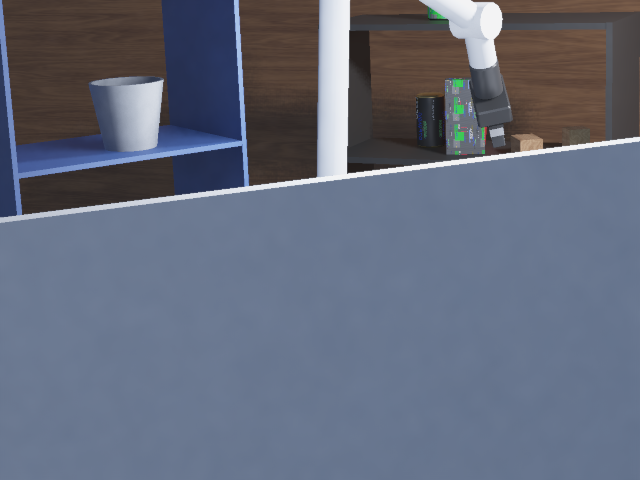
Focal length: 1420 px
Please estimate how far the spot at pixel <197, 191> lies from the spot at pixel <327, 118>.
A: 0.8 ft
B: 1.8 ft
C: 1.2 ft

A

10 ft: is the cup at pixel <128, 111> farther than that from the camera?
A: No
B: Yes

A

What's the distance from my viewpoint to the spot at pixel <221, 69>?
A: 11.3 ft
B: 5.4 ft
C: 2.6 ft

B

